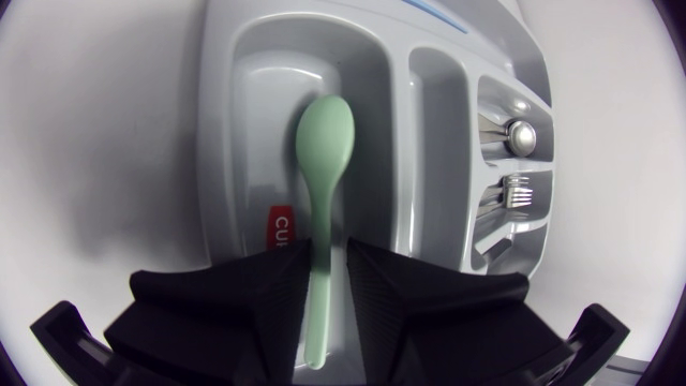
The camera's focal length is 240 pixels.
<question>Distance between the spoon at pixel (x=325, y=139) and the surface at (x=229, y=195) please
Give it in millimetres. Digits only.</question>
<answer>40</answer>
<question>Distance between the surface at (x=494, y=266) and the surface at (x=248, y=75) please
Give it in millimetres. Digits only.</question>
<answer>298</answer>
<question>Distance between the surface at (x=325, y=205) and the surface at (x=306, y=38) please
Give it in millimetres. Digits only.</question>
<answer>67</answer>
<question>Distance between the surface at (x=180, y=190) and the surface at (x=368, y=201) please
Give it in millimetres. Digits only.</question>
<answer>80</answer>
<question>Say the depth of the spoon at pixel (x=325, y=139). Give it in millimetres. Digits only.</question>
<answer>91</answer>
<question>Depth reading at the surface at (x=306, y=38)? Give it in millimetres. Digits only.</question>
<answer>83</answer>
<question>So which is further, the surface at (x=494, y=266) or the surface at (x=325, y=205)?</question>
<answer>surface at (x=494, y=266)</answer>
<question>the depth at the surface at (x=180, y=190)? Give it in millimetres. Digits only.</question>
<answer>87</answer>
